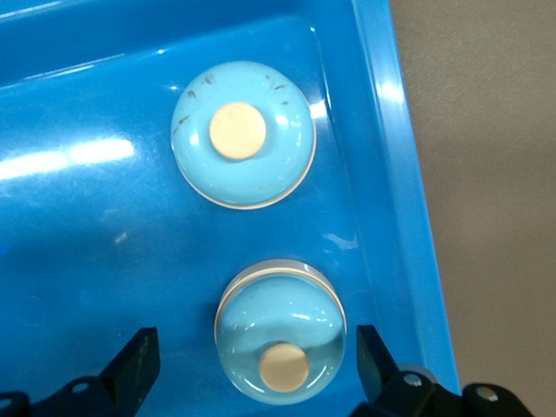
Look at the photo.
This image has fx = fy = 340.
Operator: Could you tell me the width of the matching blue bell, in centimetres? No need to be exact. Tell me briefly.
Robot: The physical width of the matching blue bell comes out to 6 centimeters.
Operator: Range to the matching blue bell, in centimetres? No need to be exact. Tell me briefly.
Robot: The matching blue bell has a depth from the camera of 12 centimeters.
Operator: What is the depth value of the cream button, in centimetres? No need to be exact. Tell me briefly.
Robot: From where the picture was taken, the cream button is about 13 centimeters away.
